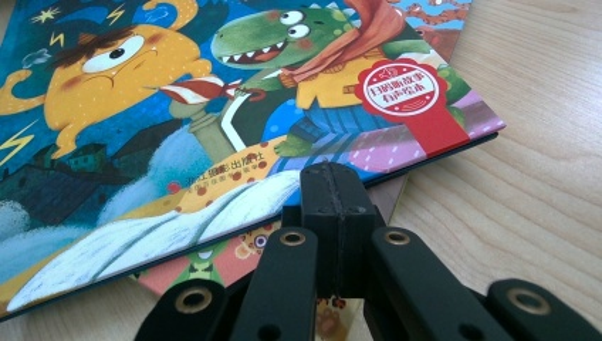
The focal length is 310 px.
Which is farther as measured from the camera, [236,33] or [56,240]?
[236,33]

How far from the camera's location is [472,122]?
0.114m

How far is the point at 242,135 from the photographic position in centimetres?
12.6

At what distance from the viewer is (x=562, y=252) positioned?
0.372 ft

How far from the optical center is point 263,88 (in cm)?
13.8

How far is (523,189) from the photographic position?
12.8 cm

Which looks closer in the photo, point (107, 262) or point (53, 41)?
point (107, 262)

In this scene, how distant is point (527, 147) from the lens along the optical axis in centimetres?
13.8

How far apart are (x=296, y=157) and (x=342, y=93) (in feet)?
0.119

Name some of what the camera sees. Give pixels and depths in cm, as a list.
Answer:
- wooden table (527, 176): 13.0 cm
- blue picture book (176, 120): 13.5 cm

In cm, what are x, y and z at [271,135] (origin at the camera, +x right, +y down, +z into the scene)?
(-1.1, -1.4, 12.4)

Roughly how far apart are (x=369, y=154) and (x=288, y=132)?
0.034m

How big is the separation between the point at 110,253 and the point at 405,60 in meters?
0.140

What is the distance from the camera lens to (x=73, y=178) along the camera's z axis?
127 millimetres

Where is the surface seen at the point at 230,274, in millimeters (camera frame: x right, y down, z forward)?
(-20, 30, 89)

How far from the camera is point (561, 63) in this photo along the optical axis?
160 millimetres

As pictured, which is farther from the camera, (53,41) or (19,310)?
(53,41)

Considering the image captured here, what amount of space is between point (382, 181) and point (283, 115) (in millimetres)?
51
